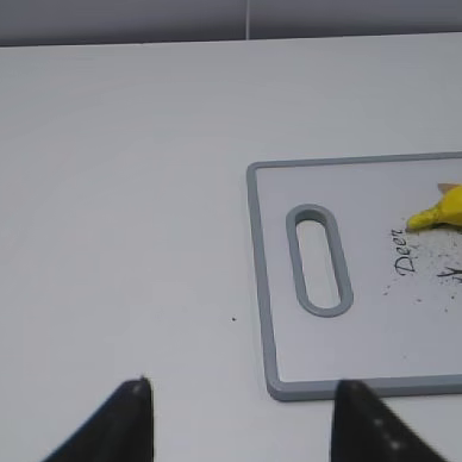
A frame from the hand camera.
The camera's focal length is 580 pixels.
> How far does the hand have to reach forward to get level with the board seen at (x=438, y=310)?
Around 0.274 metres forward.
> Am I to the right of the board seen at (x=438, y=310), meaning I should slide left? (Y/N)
N.
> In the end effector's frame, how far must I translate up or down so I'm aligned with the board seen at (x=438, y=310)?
It's 0.099 metres down in the gripper's frame.
